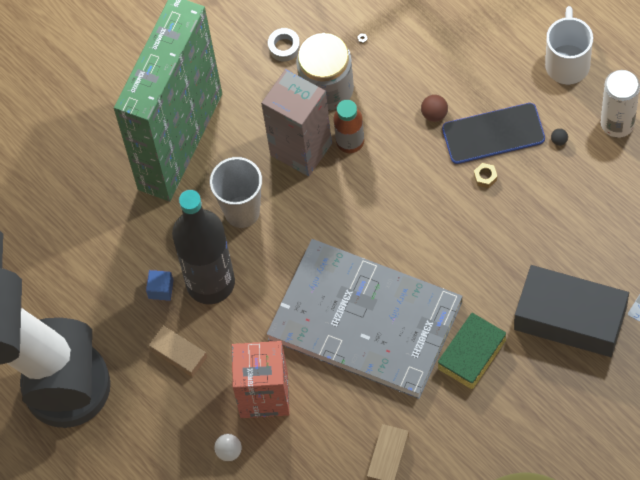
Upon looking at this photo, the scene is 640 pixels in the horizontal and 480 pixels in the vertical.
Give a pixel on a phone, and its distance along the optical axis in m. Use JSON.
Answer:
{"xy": [493, 133], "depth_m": 3.830}

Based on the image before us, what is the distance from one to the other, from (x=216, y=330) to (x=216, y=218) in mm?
222

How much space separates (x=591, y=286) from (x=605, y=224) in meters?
0.145

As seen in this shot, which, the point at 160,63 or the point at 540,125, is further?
the point at 540,125

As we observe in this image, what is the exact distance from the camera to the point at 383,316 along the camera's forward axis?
3699mm

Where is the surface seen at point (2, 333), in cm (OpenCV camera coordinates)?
(-43.9, 12.9, 339.1)

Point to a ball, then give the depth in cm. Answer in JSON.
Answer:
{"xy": [434, 108], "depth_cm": 381.8}

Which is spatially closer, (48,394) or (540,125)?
(48,394)

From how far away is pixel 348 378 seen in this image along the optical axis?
12.100 feet

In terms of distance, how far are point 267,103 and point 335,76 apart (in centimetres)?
14.9

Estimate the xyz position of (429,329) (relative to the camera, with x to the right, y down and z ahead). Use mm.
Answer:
(164, 134, 3687)

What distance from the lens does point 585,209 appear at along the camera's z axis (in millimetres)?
3778

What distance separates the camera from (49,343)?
3.528m

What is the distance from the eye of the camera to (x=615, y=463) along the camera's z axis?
3611mm

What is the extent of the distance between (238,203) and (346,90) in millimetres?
283

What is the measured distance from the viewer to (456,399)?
144.29 inches

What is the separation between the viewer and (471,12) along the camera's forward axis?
3929 millimetres

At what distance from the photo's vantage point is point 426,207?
3.795 m
